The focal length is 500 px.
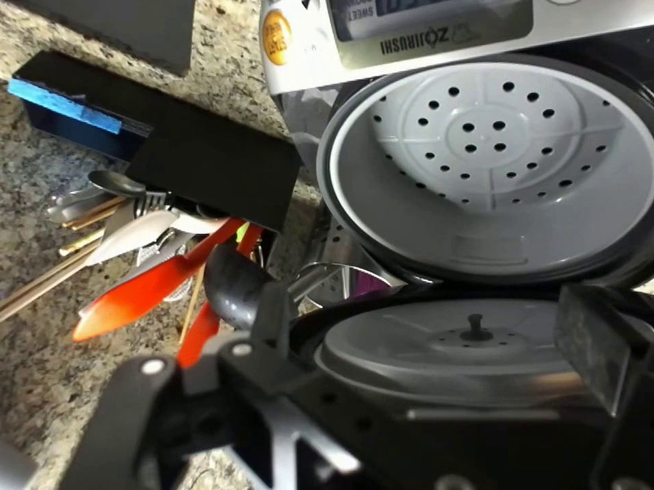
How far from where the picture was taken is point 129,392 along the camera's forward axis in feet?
0.326

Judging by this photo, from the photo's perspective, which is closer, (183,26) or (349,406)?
(349,406)

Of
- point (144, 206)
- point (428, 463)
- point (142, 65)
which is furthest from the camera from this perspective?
point (142, 65)

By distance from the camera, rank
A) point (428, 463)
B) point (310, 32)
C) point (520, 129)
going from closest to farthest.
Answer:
point (428, 463) → point (310, 32) → point (520, 129)

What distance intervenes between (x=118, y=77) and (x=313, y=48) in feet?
1.262

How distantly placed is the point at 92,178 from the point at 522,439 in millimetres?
416

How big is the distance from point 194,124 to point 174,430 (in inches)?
18.44

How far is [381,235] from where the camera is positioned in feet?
1.261

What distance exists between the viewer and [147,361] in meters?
0.107

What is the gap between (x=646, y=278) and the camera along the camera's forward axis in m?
0.355

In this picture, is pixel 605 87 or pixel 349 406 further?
pixel 605 87

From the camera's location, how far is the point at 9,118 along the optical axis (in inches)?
22.69

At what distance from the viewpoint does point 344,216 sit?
1.193ft

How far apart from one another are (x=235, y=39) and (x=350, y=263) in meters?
0.236

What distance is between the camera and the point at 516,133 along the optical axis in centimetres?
32.7

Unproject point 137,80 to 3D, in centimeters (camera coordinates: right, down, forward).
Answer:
(-20.4, -17.7, 53.9)

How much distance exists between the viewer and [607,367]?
13.1cm

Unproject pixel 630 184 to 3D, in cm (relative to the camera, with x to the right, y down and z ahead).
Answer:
(18.6, -3.7, 30.7)

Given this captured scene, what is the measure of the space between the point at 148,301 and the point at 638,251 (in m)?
0.340

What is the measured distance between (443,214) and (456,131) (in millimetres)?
85

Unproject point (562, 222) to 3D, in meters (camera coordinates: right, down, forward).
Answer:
(0.169, -0.016, 0.359)

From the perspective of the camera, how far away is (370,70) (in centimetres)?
22.4

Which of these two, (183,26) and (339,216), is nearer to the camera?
(339,216)
